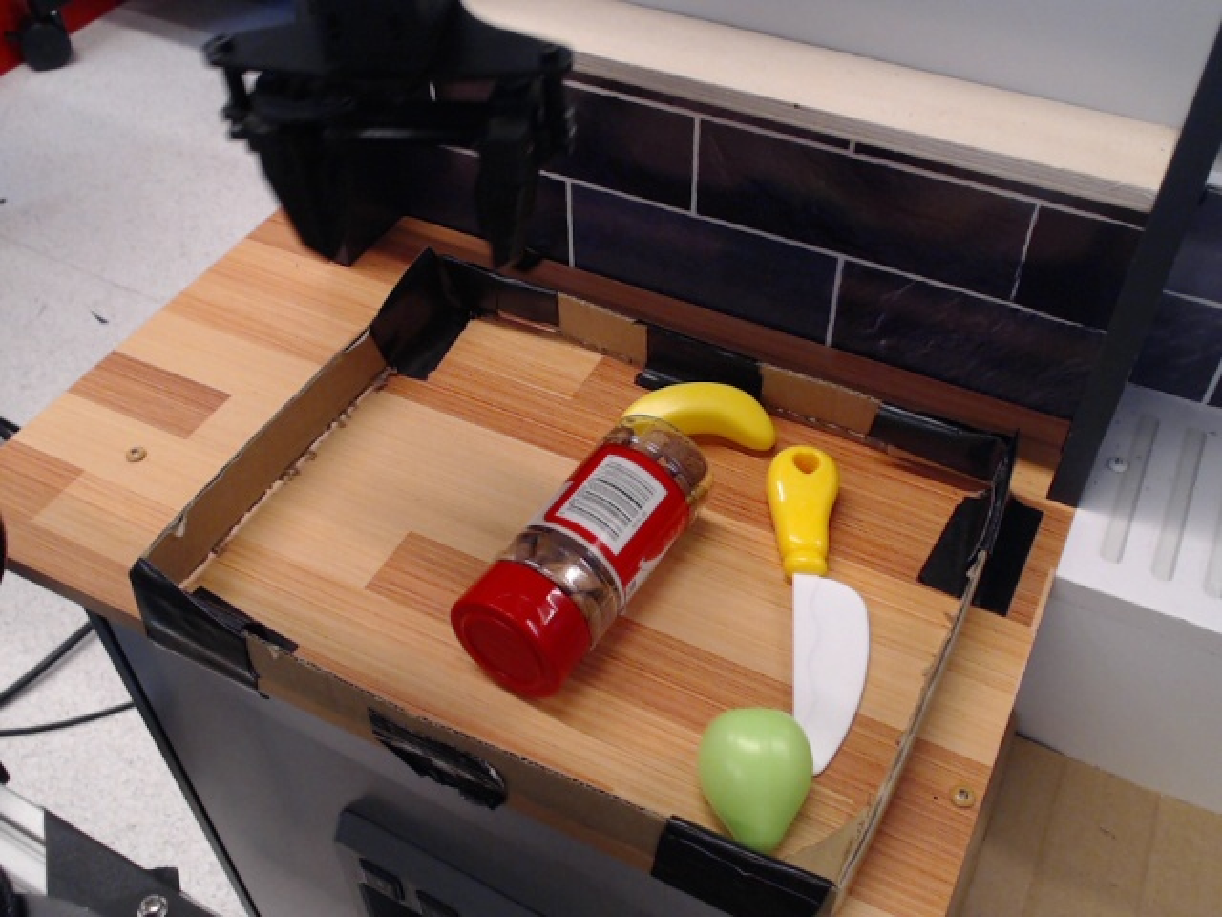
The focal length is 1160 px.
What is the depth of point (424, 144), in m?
0.335
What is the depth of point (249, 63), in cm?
31.7
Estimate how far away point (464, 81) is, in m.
0.312
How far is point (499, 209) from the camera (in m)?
0.339
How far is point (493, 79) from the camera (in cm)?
31.2
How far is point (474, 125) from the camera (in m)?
0.328
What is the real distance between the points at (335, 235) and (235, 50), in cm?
6.4
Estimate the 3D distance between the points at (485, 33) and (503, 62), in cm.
1.6
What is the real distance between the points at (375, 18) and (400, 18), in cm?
0.7
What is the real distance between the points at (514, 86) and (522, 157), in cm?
2.0
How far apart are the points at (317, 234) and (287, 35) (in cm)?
5.8
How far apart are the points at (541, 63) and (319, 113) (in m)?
0.068
